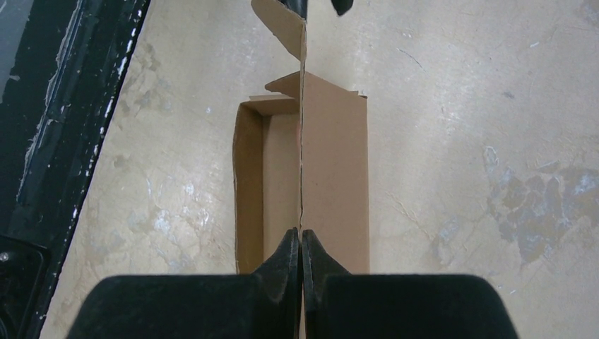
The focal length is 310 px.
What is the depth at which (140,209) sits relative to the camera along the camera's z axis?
31.2cm

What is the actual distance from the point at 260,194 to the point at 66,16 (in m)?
0.27

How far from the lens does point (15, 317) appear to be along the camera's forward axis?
1.026 feet

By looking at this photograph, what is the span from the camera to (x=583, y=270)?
28.2cm

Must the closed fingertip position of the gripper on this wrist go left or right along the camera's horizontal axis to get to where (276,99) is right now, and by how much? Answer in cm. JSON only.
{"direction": "left", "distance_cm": 2.4}

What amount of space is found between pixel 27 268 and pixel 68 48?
0.23 metres

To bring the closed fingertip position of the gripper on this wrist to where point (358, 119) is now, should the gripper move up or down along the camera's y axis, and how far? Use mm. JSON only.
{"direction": "up", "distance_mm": 75}

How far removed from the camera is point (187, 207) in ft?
1.01

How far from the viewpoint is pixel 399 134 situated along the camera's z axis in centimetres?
29.5

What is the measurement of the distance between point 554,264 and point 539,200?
0.06m

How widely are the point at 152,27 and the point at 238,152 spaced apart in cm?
16.8

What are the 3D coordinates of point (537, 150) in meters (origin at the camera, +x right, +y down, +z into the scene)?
(0.219, -0.022, 0.286)

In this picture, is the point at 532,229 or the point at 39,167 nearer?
the point at 532,229

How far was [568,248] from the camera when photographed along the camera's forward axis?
283mm

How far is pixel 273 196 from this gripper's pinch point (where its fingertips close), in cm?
15.8

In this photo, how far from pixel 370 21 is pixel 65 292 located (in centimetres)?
41.7

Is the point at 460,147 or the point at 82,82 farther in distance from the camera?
the point at 82,82

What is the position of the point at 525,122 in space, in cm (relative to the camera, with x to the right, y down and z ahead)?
(20.9, -4.9, 28.7)

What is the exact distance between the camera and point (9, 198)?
1.033 ft

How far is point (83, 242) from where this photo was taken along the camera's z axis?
0.32m

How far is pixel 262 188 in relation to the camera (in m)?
0.30

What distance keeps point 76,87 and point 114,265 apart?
7.41 inches

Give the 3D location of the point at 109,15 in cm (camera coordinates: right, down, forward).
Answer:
(-20.2, -16.3, 31.3)

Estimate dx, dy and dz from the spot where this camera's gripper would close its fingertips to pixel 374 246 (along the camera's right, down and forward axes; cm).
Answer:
(6.8, 4.4, 14.7)

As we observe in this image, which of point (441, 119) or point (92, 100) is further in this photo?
point (92, 100)
